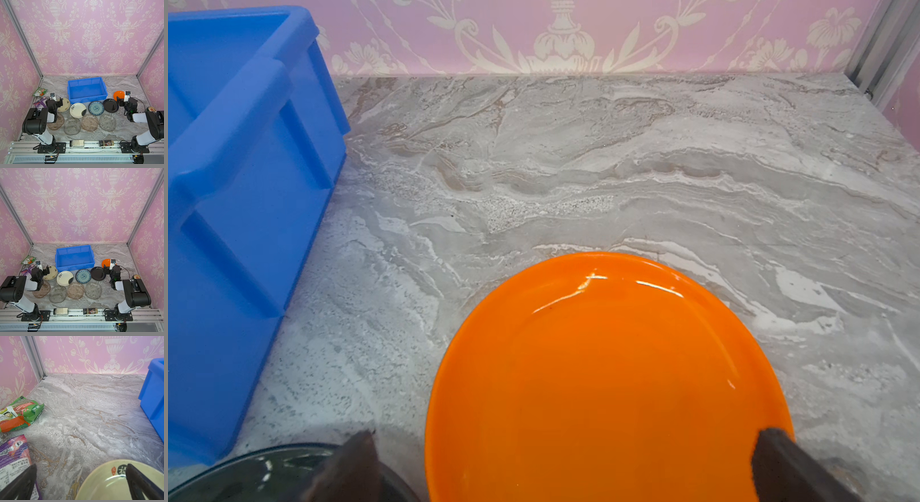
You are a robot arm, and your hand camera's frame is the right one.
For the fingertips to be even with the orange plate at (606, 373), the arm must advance 8 centimeters.
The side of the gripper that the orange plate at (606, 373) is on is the right.
